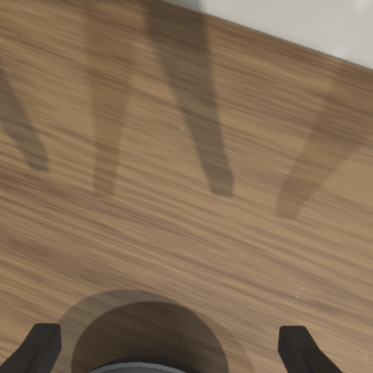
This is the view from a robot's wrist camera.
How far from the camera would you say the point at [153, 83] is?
17.9 cm
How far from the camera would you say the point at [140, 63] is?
17.7 cm
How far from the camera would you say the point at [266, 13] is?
16.8 cm
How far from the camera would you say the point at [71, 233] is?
20.6 cm
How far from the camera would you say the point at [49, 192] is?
20.0 cm
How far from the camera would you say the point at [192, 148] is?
18.6 cm
